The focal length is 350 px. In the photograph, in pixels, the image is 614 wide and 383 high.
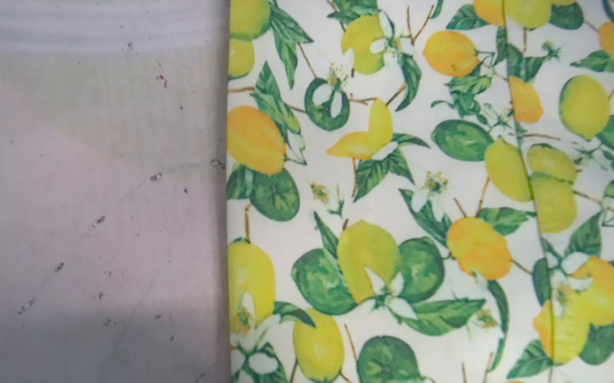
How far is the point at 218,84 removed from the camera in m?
0.131

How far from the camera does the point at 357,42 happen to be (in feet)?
0.526

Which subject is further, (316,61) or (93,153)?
(316,61)

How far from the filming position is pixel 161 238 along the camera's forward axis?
0.105 meters

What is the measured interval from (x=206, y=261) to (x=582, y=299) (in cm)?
14.1

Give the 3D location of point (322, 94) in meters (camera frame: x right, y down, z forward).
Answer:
(0.004, -0.033, 0.146)

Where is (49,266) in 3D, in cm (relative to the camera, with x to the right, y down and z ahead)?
(-7.6, 2.0, 9.0)

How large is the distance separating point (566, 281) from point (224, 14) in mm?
159

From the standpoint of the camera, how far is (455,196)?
149 millimetres

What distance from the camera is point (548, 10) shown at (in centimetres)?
20.5

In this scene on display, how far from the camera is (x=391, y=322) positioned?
12.0cm

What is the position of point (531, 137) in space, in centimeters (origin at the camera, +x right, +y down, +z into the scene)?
(9.1, -1.8, 17.4)

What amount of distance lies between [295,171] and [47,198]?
8.1 centimetres

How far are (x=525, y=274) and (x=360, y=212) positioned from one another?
0.218 feet

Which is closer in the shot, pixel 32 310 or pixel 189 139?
pixel 32 310

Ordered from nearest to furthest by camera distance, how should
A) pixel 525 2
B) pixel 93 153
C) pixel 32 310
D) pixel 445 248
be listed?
pixel 32 310, pixel 93 153, pixel 445 248, pixel 525 2

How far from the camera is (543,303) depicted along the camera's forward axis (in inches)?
5.60

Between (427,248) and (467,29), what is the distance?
0.325 feet

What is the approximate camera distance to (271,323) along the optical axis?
0.347 feet

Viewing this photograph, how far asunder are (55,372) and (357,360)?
9.1 cm

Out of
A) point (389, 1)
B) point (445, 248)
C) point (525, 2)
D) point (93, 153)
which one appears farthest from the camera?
point (525, 2)

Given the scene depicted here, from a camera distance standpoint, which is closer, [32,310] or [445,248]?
[32,310]

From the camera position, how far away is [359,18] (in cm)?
16.5
